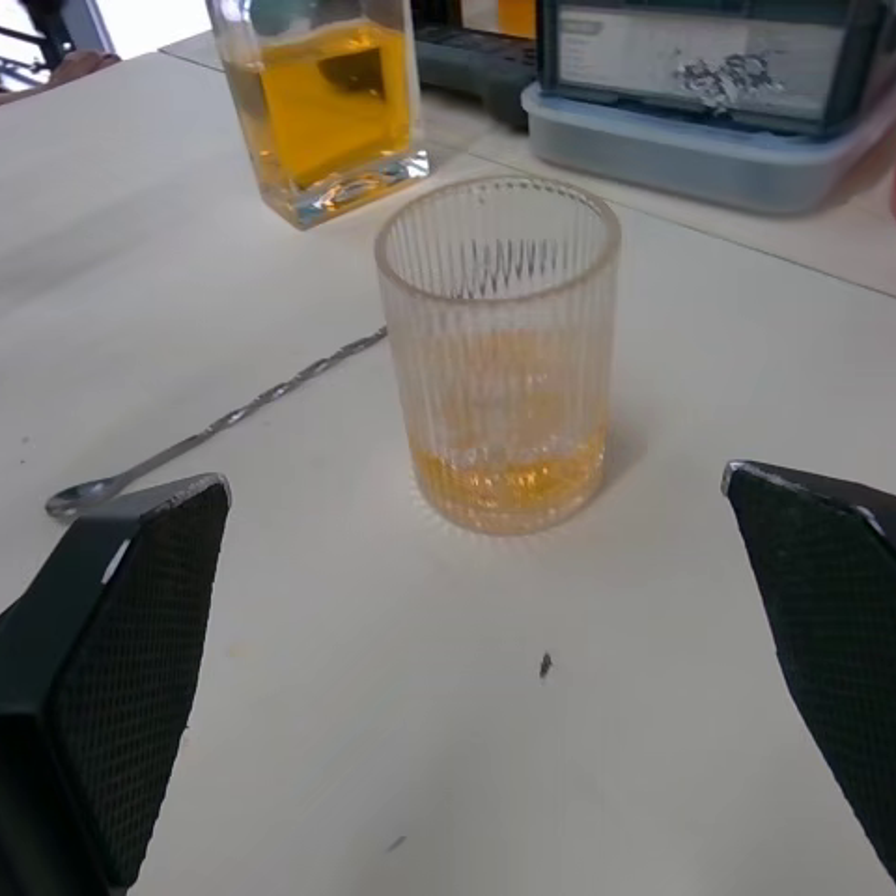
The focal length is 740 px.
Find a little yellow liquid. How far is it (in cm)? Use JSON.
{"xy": [357, 120], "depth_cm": 38.9}
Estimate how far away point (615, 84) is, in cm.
38.2
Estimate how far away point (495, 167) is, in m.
0.432
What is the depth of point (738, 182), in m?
0.346
